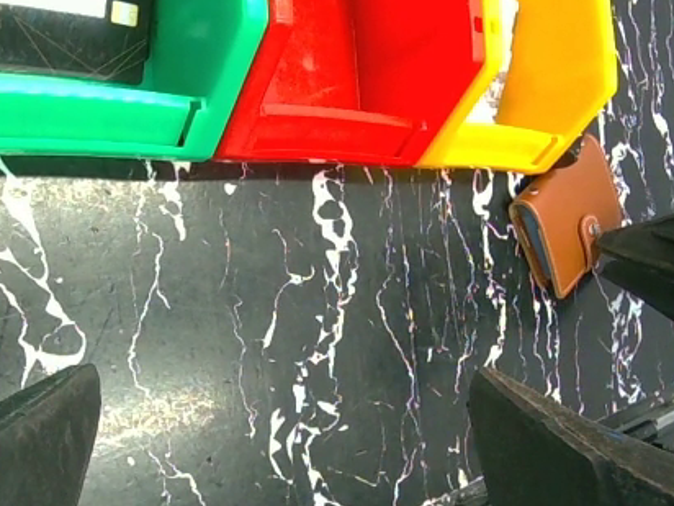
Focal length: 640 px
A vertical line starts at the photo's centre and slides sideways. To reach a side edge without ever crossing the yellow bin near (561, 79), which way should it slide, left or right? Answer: left
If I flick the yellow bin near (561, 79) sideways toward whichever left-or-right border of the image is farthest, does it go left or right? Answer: left
